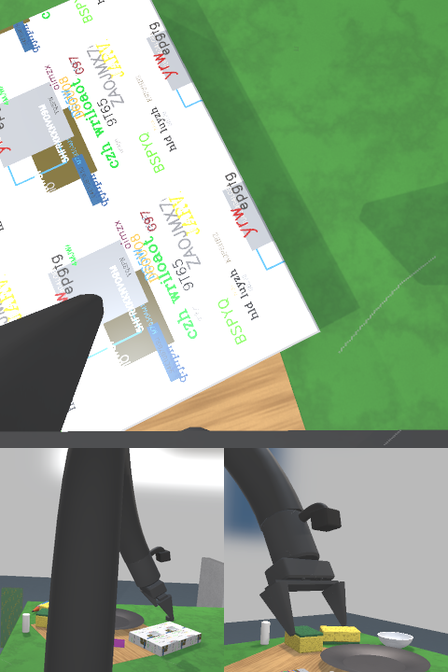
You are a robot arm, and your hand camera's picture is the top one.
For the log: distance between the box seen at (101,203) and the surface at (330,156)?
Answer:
around 10.2 cm
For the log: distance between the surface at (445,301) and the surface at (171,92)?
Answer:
around 14.4 cm
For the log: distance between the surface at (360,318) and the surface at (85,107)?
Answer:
around 14.4 cm
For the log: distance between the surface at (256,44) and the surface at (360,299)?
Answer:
around 12.7 cm
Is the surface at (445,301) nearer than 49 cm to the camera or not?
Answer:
yes
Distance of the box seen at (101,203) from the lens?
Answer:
around 21.7 cm
